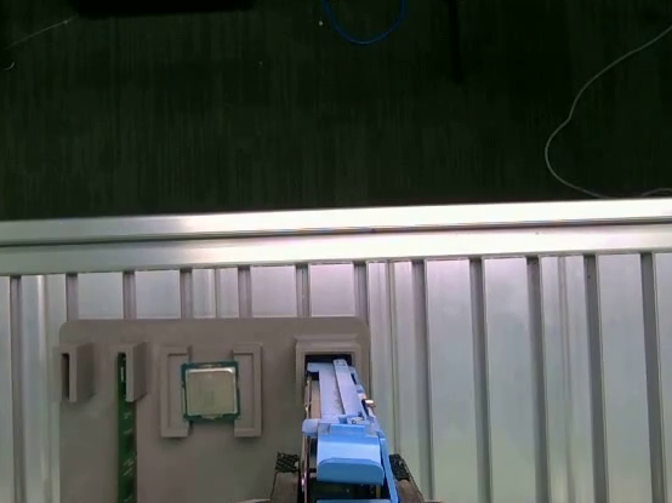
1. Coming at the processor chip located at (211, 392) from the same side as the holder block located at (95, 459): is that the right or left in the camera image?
Left.
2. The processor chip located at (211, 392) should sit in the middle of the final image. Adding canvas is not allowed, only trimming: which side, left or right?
Right.
